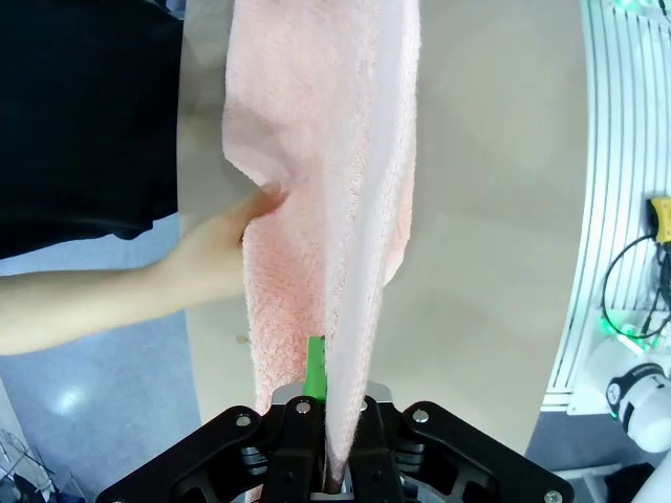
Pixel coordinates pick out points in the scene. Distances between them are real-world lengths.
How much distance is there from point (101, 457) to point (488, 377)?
278.1 centimetres

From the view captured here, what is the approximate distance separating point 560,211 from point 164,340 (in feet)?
5.837

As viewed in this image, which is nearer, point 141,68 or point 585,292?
point 141,68

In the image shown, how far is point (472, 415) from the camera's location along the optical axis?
0.553 meters

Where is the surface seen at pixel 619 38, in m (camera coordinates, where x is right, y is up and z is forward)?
(0.534, 0.411, 0.478)

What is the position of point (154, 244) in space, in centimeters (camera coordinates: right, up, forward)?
(-82.0, 6.0, 161.4)

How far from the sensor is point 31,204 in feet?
1.096

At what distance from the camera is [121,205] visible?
1.598 feet

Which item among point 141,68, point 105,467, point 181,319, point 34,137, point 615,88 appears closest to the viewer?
point 34,137

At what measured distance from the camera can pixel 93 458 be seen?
2.143 meters

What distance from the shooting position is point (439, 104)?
0.458 m

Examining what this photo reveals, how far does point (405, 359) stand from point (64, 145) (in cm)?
54.5

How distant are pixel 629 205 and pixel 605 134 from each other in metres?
0.142

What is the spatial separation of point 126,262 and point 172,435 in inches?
40.37

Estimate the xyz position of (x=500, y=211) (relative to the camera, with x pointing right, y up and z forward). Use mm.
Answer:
(224, 63, 476)

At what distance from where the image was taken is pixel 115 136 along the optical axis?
0.433m

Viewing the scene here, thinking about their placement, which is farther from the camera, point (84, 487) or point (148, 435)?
point (84, 487)

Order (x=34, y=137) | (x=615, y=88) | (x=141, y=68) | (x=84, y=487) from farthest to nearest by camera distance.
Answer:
(x=84, y=487) > (x=615, y=88) > (x=141, y=68) > (x=34, y=137)

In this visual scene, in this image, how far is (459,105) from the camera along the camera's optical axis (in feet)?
1.488

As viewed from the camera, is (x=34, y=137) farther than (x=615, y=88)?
No

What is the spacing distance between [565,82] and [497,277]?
0.965ft

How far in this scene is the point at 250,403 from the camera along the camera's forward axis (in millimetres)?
622

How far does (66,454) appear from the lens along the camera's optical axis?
222.7 cm
